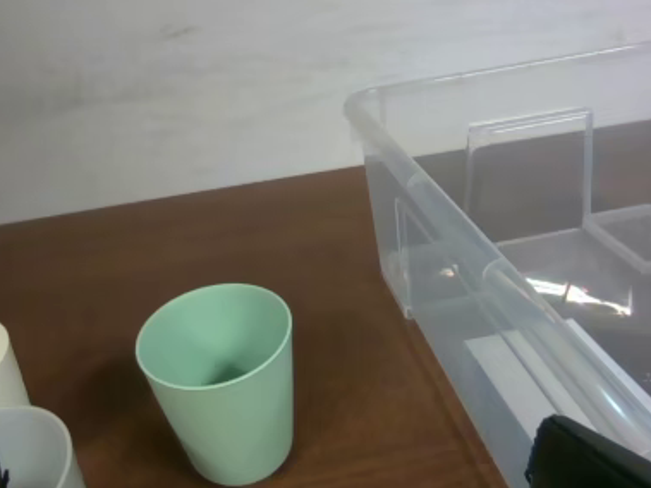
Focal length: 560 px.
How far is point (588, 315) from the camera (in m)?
0.365
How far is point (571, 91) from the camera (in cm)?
40.5
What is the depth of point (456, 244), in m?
0.223
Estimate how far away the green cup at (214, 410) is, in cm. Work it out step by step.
Physical span ≈ 10.1 cm
Opposite edges: (212, 286), (216, 482)
Span in pixels = √((216 - 212)² + (482 - 286)²) = 196 px
Depth = focal length · physical span / span in pixels = 560 · 10.1 / 196 = 28.9 cm
